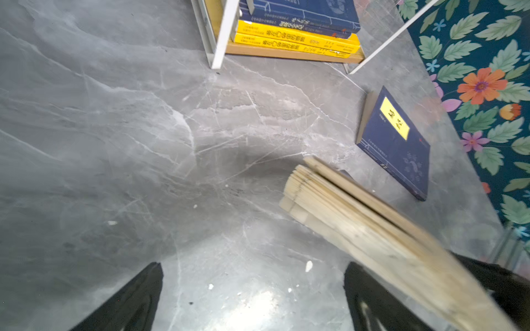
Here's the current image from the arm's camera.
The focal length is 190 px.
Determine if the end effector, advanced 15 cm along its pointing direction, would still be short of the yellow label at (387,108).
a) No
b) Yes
b
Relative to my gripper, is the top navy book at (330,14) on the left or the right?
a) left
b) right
b
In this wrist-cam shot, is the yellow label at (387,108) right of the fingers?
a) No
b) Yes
b
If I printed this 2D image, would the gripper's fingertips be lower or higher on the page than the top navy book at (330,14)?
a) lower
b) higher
a
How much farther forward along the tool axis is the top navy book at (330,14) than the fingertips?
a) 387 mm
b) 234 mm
b
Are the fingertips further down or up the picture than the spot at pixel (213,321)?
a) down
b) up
b
